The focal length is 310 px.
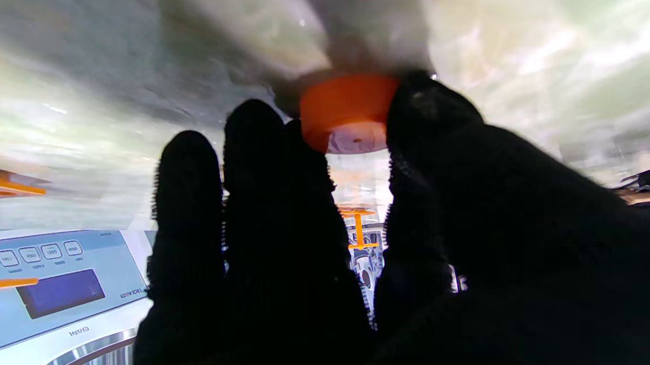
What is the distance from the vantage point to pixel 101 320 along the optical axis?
0.605 m

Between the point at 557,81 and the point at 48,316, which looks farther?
the point at 48,316

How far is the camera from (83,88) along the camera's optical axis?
0.259 ft

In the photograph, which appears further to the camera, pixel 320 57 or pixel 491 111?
pixel 491 111

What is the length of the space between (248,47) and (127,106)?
4.8 cm

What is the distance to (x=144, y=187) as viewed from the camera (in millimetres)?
205

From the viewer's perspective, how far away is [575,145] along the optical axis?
17.0cm

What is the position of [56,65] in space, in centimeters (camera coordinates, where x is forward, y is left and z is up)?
(6.9, 6.1, 2.7)

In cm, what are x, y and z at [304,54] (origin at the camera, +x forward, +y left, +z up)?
(7.1, 0.5, 3.0)

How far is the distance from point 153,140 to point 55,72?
0.163 feet

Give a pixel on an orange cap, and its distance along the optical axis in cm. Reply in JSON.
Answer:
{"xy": [347, 111], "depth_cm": 8.5}

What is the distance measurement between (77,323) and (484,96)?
0.748 metres

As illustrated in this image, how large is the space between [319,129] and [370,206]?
0.318m

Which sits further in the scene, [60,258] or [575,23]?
[60,258]

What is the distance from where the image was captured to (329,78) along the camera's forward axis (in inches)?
3.30

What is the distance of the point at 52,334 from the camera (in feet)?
1.713

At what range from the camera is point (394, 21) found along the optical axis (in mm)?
63

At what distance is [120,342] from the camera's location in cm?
63.6
